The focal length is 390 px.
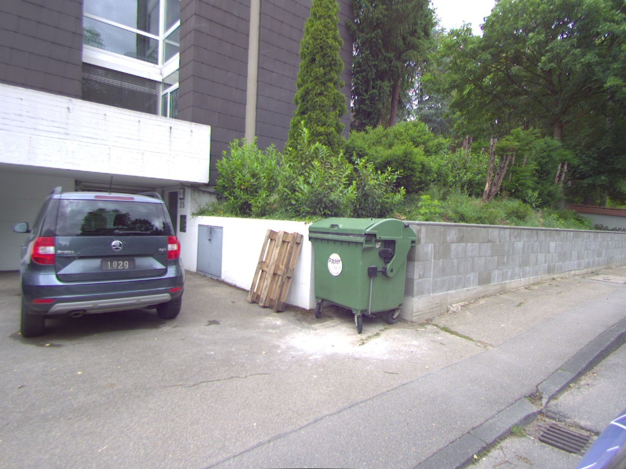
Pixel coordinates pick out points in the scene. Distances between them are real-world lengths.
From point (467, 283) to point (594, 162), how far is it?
16.9 m

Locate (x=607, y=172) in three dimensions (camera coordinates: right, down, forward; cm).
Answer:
(1442, -292, 1908)

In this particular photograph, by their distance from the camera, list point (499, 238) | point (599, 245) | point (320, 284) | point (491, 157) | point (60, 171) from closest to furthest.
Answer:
point (320, 284)
point (499, 238)
point (60, 171)
point (599, 245)
point (491, 157)

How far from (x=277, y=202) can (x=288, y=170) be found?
0.79 m

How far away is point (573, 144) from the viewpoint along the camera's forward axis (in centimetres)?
1935

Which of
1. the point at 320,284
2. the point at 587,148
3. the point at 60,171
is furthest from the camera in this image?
the point at 587,148

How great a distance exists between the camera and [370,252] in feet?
16.3

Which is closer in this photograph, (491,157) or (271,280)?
(271,280)

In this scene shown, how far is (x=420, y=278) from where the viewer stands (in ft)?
18.6

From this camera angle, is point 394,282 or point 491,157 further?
point 491,157

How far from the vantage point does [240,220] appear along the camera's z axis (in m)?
7.67

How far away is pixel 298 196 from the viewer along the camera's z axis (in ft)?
20.9

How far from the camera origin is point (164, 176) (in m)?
8.59

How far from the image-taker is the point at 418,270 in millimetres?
5650

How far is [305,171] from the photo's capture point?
6141 millimetres

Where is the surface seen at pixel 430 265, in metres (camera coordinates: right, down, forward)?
(1.76, 0.46, 5.85)

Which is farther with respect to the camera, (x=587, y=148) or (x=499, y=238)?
(x=587, y=148)

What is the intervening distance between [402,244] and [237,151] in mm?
5518

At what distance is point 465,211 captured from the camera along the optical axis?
29.6ft

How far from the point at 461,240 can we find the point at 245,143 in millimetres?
6370

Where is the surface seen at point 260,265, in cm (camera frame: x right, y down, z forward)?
(-88, 50, 648)

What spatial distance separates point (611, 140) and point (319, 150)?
18027mm

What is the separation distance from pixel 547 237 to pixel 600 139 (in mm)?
13800
